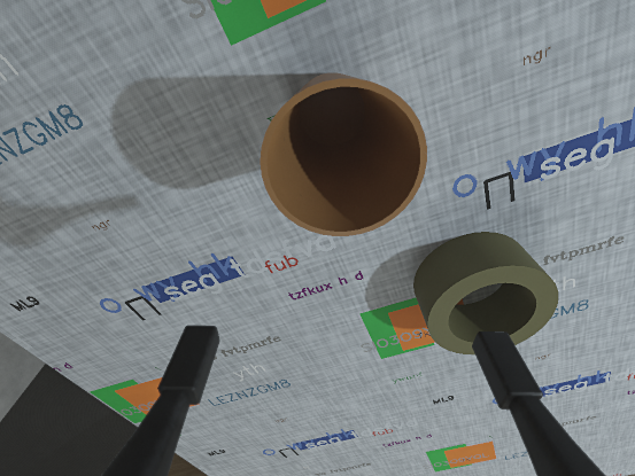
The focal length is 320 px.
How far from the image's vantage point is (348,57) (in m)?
0.208

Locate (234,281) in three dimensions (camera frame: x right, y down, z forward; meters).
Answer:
(-0.081, 0.042, 0.320)

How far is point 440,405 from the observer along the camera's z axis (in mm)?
460

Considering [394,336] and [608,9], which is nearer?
[608,9]

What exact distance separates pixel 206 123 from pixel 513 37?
8.52 inches

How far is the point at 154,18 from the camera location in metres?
0.195

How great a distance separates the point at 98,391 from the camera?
1.385 ft

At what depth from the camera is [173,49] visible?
0.204 metres

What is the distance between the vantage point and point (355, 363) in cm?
39.9

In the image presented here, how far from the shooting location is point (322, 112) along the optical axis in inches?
8.82

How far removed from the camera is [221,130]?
9.23 inches

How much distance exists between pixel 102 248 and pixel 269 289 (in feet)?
0.504

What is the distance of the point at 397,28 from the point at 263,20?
0.085 m

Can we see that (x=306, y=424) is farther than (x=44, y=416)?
No

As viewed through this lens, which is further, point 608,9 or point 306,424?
point 306,424

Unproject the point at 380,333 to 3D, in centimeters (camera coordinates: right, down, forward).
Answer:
(7.2, 10.8, 36.8)

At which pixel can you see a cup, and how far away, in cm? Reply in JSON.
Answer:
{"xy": [343, 156], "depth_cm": 22.2}

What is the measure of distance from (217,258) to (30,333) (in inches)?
9.26
